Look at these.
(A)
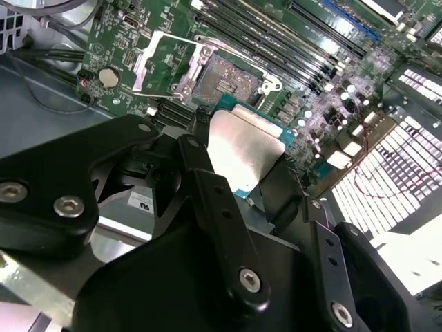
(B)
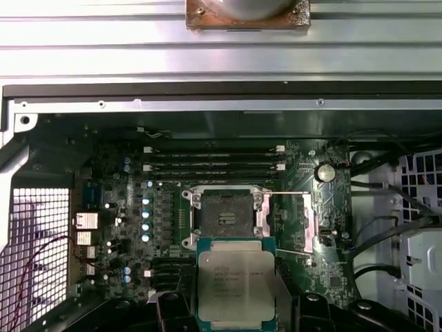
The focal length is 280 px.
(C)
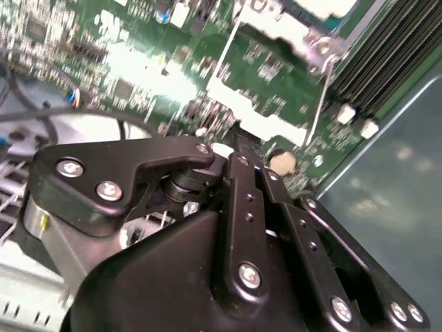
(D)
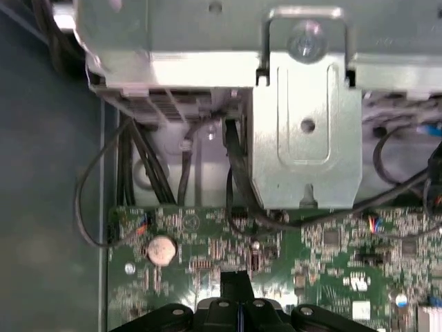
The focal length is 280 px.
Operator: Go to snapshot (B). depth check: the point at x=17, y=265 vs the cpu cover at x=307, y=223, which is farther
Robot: cpu cover at x=307, y=223
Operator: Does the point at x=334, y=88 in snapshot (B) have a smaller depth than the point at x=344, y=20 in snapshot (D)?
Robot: no
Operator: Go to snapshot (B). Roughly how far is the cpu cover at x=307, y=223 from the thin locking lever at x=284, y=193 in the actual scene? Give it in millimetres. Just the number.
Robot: 41
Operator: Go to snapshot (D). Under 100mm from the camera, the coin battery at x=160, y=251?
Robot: no
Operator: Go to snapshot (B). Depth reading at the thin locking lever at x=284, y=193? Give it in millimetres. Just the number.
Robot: 314
